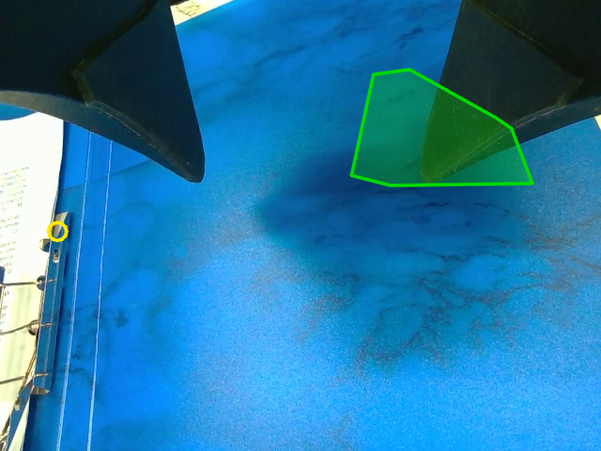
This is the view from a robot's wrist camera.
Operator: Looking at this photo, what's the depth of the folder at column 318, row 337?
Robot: About 5.8 inches
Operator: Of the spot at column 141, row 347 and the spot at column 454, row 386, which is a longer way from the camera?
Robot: The spot at column 141, row 347
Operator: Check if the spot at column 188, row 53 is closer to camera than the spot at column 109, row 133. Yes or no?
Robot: No
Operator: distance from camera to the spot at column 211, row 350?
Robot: About 6.4 inches
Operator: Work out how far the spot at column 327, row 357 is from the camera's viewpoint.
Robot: About 5.7 inches
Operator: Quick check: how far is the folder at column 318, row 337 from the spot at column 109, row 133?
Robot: About 4.1 inches
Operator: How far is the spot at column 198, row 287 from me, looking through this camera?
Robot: About 6.8 inches
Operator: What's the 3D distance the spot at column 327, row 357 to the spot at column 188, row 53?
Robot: About 7.7 inches
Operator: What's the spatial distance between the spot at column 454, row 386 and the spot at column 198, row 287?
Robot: About 4.5 inches
